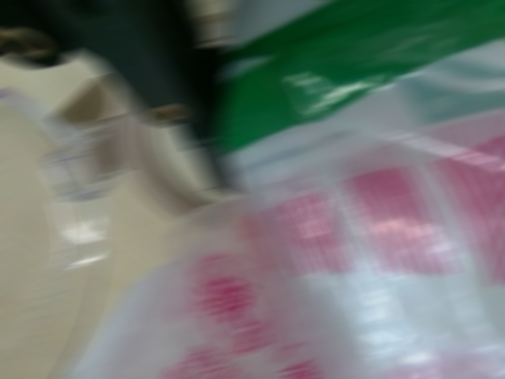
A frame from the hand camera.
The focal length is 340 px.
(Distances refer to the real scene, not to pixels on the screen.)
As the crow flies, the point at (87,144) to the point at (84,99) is 1.9 in.
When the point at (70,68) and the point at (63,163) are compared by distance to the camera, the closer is the point at (63,163).
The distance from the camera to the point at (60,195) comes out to 9.5 in.
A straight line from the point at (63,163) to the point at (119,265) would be 7.6 in long.
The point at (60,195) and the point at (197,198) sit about 6.4 in from each other.
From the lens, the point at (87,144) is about 4.3 in away.
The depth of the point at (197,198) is 4.8 in.
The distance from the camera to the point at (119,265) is 11.0 in.
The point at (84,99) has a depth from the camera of 5.8 in.
